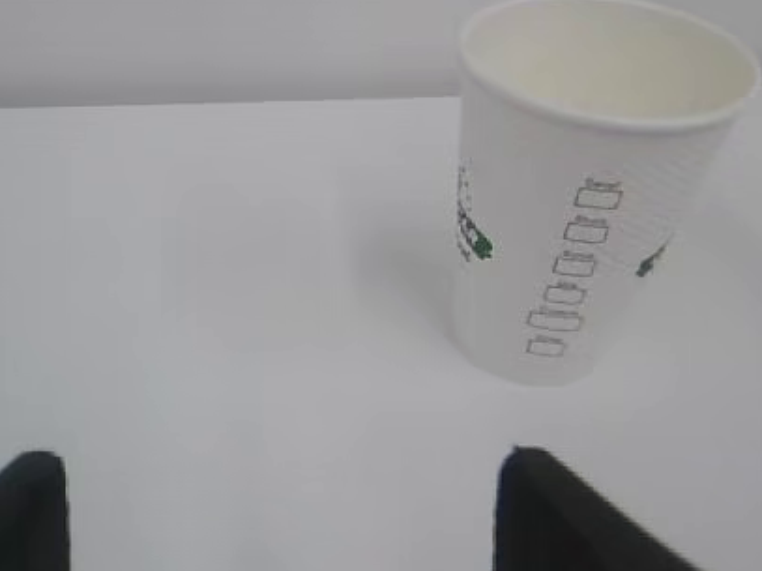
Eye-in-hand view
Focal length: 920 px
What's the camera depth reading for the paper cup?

It's about 24.7 centimetres away.

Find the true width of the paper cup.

Roughly 7.4 centimetres.

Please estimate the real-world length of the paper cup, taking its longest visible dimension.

It measures roughly 12.8 centimetres.

